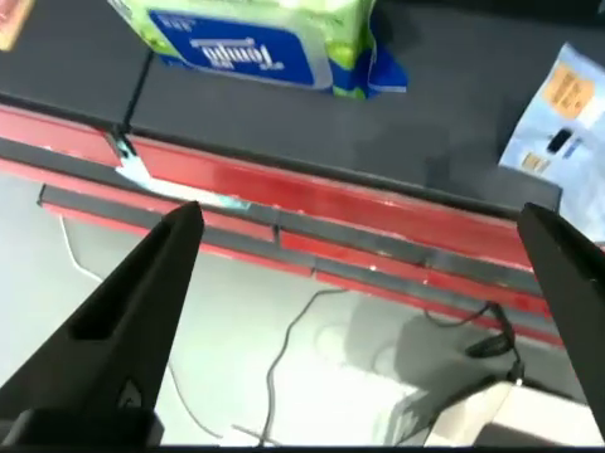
Distance of the point at <372, 162> from the lens?
Options: 27.1 cm | 94.0 cm | 175.0 cm | 50.4 cm
=> 27.1 cm
Is it the point at <440, 54> or the point at <213, 300> that's closer to the camera?
Options: the point at <440, 54> | the point at <213, 300>
=> the point at <440, 54>
Out of the point at <443, 220> and the point at <112, 50>, which is closer in?
Options: the point at <112, 50> | the point at <443, 220>
=> the point at <443, 220>
Say the depth of the point at <490, 344>.
Options: 51.3 cm | 211.5 cm | 104.2 cm | 429.3 cm
=> 104.2 cm
Is it more than 20 cm from the camera to the point at <323, 157>?
Options: No | Yes
=> Yes
